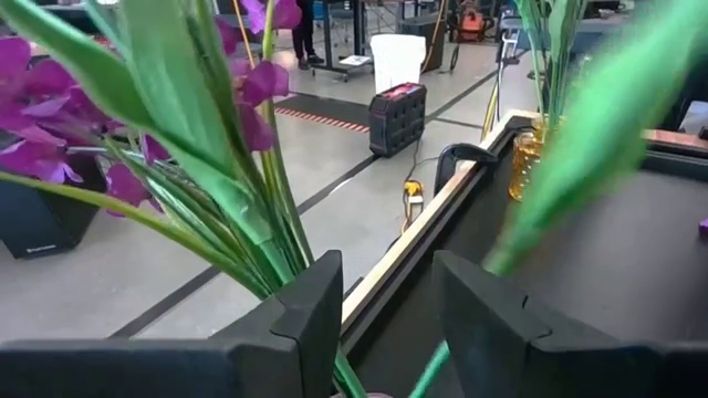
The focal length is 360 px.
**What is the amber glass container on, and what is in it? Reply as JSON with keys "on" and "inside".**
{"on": "black table", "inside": "green stems"}

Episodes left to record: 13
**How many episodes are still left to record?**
13 episodes

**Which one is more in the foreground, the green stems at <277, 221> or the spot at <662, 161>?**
The green stems at <277, 221>.

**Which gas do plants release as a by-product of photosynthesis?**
Oxygen

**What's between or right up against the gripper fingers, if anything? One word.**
stem

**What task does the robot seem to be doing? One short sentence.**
It seems to be arranging artificial flowers.

